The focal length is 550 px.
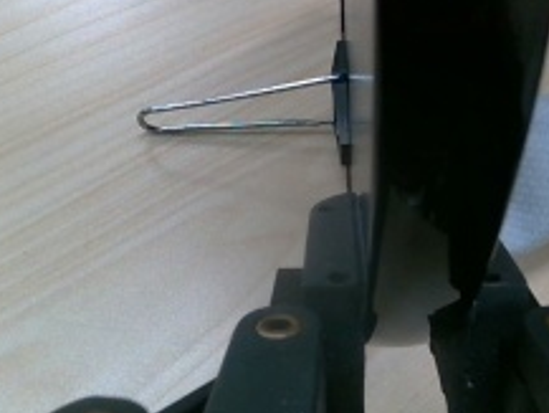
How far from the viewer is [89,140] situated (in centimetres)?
20.3

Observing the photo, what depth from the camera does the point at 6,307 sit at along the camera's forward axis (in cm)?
17.3

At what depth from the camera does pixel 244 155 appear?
0.204m

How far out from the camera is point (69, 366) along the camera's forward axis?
0.167 m

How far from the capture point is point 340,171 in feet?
0.671

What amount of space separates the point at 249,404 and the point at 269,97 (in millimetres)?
170

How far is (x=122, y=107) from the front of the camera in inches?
8.28

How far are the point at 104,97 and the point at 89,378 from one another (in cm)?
10.2

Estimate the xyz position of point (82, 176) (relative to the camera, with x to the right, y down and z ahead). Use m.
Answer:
(-0.065, -0.010, 0.196)

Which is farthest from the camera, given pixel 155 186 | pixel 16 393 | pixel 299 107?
pixel 299 107

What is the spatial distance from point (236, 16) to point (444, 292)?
19.5 cm

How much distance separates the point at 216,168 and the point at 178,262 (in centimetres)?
3.8

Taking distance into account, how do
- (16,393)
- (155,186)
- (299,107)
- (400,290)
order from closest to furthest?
(400,290)
(16,393)
(155,186)
(299,107)

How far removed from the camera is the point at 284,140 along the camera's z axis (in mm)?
209

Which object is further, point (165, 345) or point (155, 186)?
point (155, 186)

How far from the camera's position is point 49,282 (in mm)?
178

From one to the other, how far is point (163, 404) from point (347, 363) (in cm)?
10.3

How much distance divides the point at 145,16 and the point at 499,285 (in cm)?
19.7

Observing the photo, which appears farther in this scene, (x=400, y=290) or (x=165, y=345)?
(x=165, y=345)

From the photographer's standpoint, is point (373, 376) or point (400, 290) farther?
point (373, 376)

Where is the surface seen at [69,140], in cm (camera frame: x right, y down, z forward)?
(-7.1, -2.3, 20.2)

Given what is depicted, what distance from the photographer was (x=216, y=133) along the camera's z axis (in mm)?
208

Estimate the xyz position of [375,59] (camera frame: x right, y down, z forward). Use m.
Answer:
(0.009, -0.013, 0.048)
